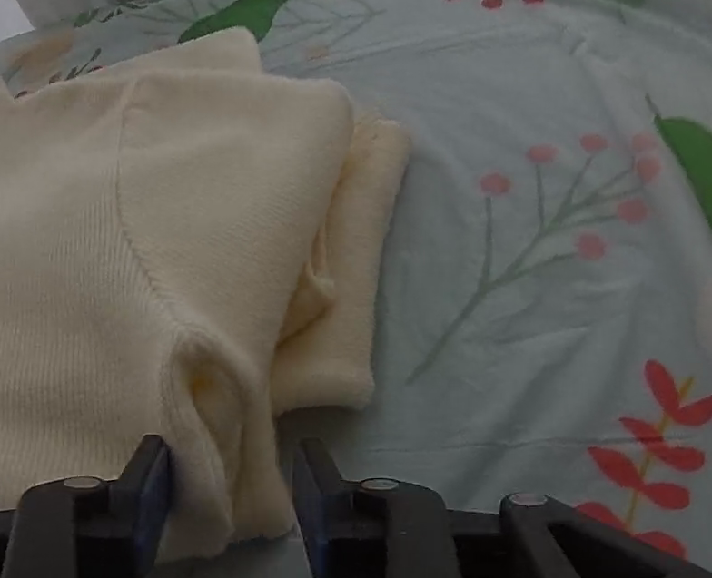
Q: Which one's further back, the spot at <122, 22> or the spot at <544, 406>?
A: The spot at <122, 22>.
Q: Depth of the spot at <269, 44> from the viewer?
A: About 0.356 meters.
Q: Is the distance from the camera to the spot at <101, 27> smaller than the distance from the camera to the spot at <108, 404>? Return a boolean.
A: False
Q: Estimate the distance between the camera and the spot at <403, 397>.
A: About 0.204 meters.
